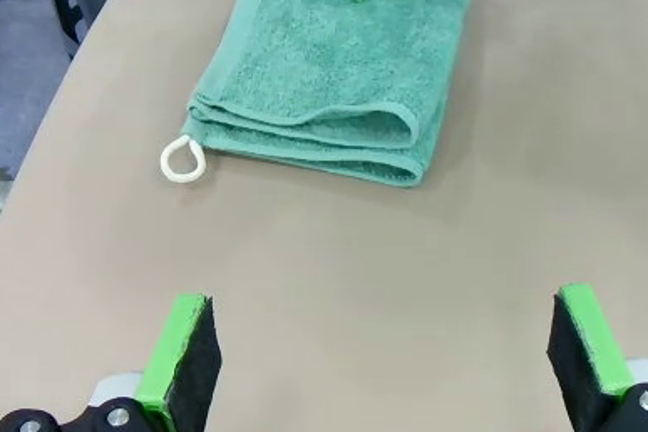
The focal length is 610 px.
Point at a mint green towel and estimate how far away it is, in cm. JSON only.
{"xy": [324, 81], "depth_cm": 41.7}
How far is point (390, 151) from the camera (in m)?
0.379
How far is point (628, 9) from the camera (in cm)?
48.8
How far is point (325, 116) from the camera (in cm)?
39.4
